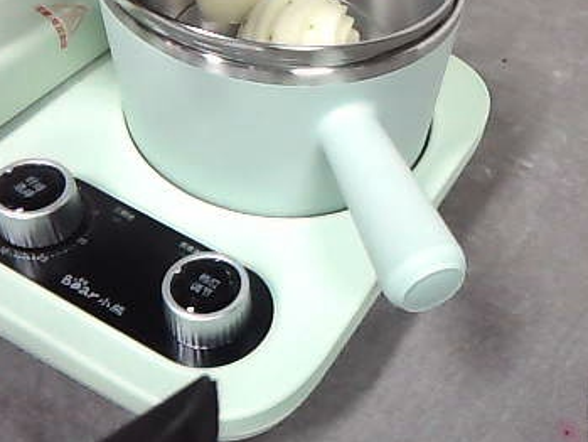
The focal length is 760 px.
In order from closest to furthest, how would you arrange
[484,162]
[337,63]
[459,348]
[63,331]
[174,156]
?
[337,63] < [63,331] < [174,156] < [459,348] < [484,162]

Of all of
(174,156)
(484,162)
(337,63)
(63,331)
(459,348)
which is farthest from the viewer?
(484,162)

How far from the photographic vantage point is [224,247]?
337 mm

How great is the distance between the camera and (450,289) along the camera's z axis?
0.869 feet

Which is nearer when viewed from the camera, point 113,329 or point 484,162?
point 113,329

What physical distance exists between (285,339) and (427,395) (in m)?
0.087

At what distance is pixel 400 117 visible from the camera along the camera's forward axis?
31.7 cm

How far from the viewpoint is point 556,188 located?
0.442 metres

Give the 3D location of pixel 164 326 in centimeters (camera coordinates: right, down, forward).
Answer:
(-5.0, 4.1, 30.9)

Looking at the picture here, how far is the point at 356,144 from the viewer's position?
29.0 centimetres

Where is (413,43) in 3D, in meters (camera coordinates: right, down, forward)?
(0.047, -0.070, 0.295)

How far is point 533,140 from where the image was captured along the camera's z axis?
0.467 metres

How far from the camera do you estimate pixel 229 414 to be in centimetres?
29.0

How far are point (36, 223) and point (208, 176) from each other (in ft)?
0.227

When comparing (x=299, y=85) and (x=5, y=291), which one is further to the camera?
(x=5, y=291)

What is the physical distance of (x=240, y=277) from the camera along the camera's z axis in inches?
11.97

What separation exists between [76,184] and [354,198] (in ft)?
0.399

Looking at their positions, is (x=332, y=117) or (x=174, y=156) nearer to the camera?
(x=332, y=117)

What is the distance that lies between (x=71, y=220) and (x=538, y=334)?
22.7 cm

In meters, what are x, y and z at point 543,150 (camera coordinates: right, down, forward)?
(0.156, -0.044, 0.462)

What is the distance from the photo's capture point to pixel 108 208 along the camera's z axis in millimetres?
345

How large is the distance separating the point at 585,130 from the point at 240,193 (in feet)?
0.842

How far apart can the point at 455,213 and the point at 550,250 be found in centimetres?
5.7
